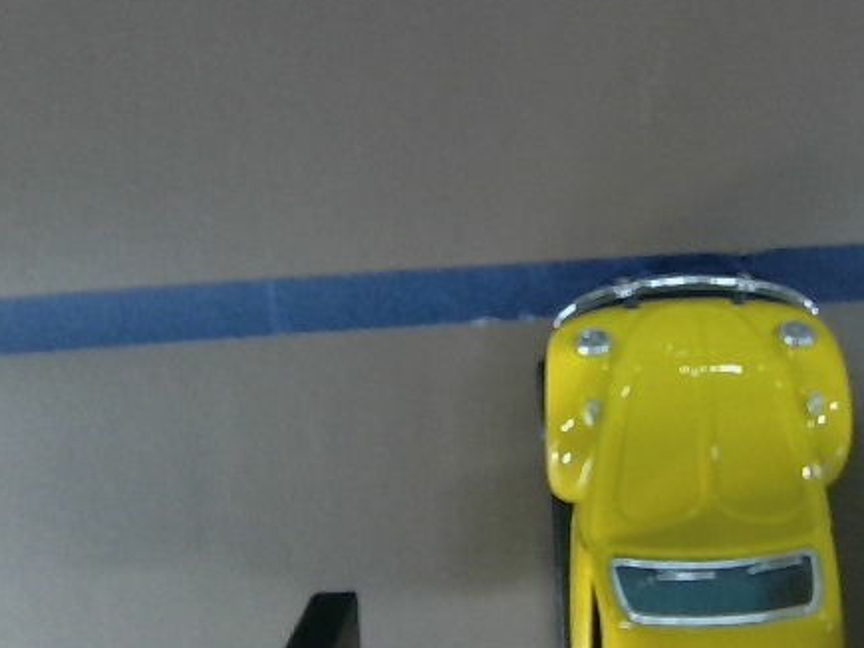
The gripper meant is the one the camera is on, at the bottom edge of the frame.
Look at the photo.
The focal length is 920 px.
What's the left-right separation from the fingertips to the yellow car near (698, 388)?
right by 12 mm
